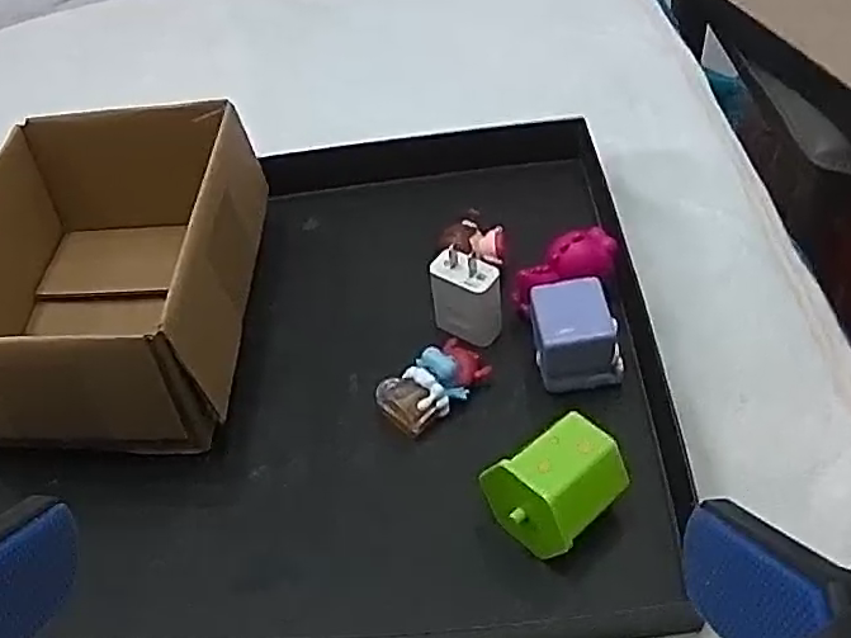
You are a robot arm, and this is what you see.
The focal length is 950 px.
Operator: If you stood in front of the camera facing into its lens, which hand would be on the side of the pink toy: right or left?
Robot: left
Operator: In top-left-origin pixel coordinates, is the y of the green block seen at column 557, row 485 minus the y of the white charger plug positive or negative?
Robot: positive
